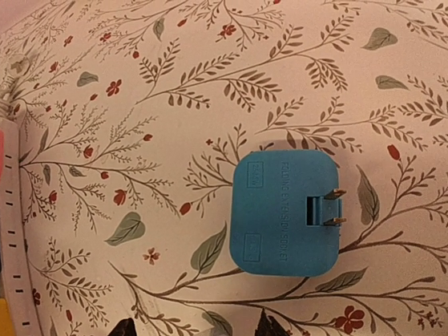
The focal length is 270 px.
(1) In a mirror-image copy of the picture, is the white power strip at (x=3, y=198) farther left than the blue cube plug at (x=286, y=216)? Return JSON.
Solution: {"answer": "no"}
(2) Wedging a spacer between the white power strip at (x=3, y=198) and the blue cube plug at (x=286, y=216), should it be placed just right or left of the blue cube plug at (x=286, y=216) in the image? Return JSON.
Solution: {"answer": "left"}
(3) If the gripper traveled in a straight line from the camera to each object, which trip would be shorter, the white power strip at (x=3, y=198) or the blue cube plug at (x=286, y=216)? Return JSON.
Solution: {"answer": "the blue cube plug"}
